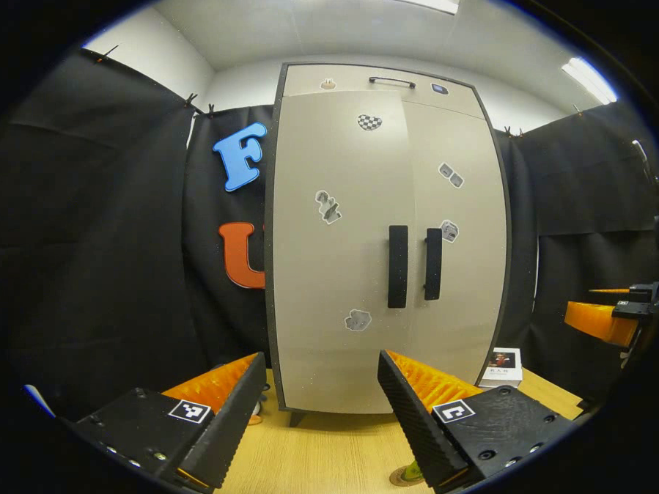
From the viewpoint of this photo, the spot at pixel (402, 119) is 351 millimetres away.
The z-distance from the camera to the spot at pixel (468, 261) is 388 millimetres.
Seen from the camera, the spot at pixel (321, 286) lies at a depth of 379 millimetres.
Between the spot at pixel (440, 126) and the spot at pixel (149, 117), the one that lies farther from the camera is the spot at pixel (149, 117).
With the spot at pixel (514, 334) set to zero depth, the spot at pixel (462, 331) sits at -490 millimetres.
